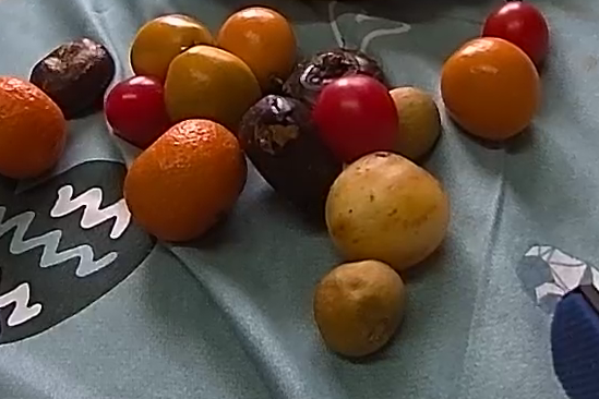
what is distance of the small yellow fruit near column 360, row 300 to the camera
a) 10.8 centimetres
b) 30.9 centimetres
c) 6.4 centimetres
d) 18.3 centimetres
d) 18.3 centimetres
I'm wondering whether the small yellow fruit near column 360, row 300 is less wide than 1 centimetre.
a) Yes
b) No
b) No
